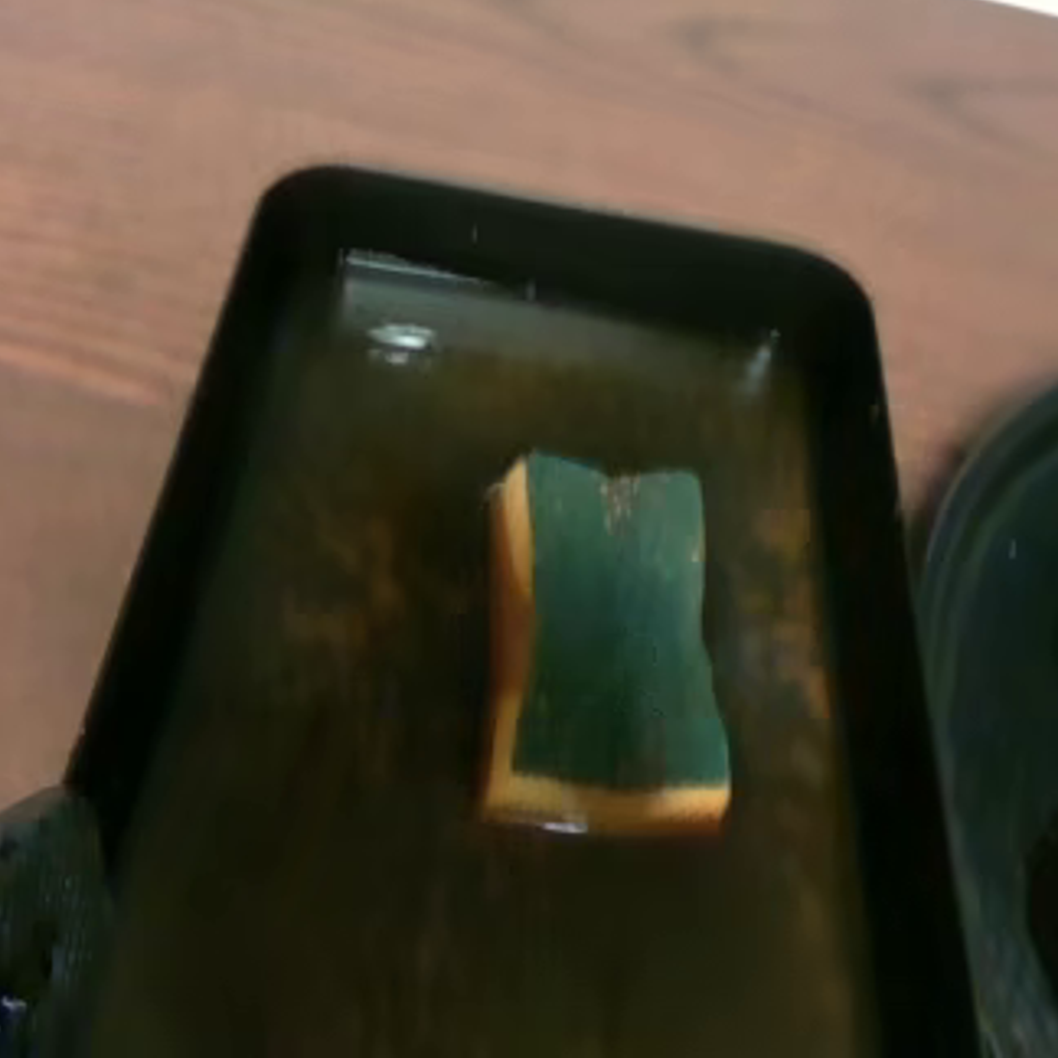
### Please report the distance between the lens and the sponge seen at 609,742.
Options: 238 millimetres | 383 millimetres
238 millimetres

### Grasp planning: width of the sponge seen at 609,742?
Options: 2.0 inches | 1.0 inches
2.0 inches

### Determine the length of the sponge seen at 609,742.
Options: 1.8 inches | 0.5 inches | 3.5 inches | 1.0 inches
3.5 inches

